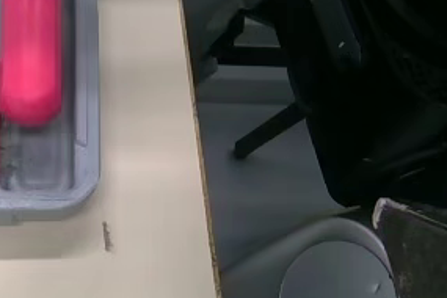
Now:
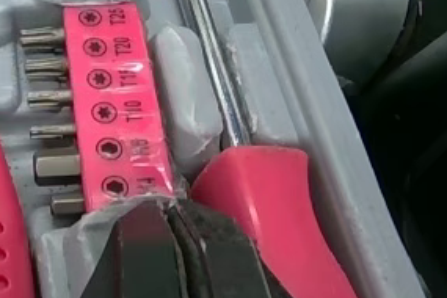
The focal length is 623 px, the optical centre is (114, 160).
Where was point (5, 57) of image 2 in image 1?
out of view
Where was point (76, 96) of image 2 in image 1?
out of view
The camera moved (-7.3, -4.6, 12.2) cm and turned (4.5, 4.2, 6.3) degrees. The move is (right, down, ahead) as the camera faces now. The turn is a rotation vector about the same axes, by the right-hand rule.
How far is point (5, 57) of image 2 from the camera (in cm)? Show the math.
Match in image 1: out of view, so can't triangulate
Estimated depth ≈ 12.1 cm
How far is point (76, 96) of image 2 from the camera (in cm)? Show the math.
Match in image 1: out of view, so can't triangulate
Estimated depth ≈ 11.2 cm
